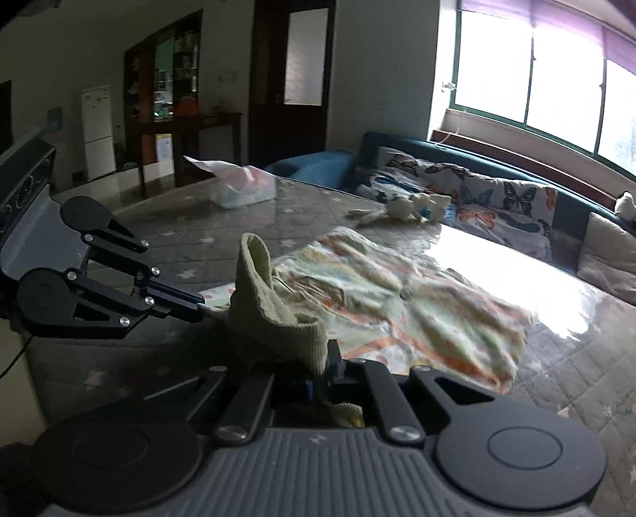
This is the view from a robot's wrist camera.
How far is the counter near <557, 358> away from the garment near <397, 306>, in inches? Approx. 9.0in
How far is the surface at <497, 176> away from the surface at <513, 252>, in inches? Approx. 50.8in
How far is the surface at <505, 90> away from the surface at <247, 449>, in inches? Approx. 112.3in
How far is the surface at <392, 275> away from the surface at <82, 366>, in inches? Approx. 15.5in
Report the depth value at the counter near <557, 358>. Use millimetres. Approx. 272mm
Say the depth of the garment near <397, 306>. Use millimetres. Approx. 336mm
